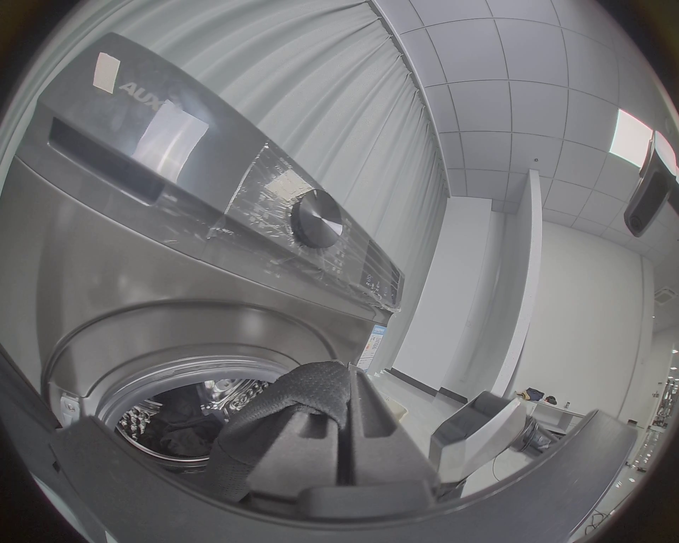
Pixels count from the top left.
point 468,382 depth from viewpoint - 6.1 feet.
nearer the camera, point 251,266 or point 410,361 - Point 251,266.
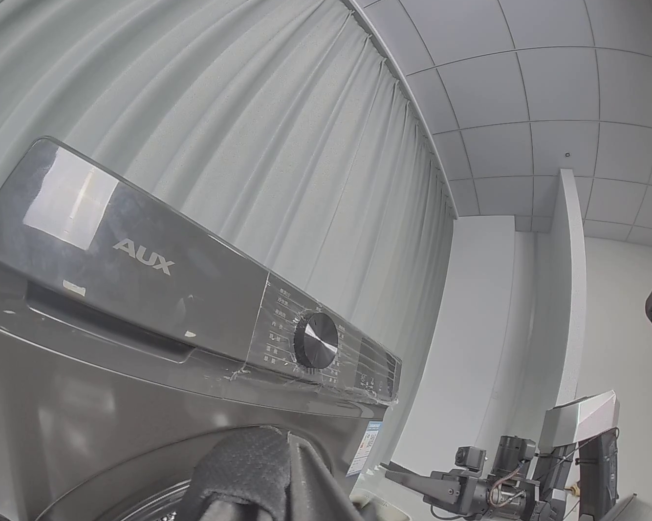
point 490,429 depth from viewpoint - 6.1 feet.
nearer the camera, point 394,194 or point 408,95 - Point 394,194.
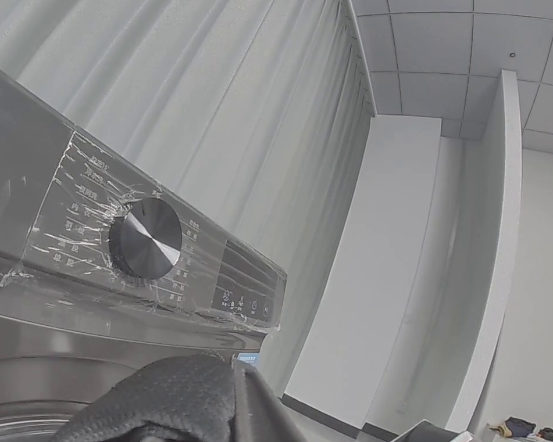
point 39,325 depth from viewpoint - 0.5 feet.
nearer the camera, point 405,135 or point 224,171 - Point 224,171.
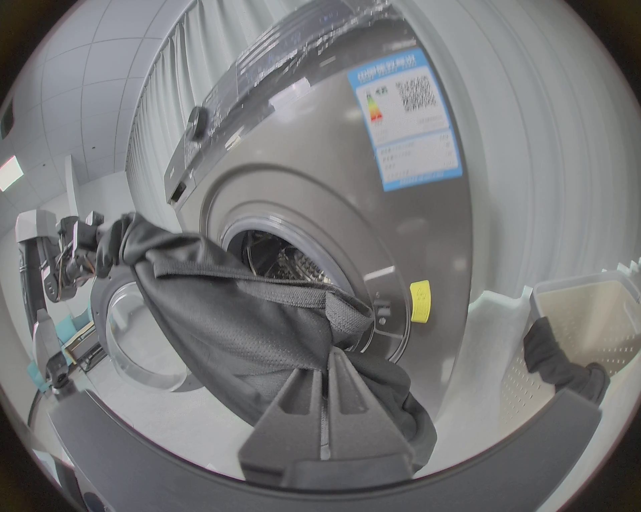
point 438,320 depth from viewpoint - 0.6 feet.
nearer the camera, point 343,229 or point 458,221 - Point 458,221.
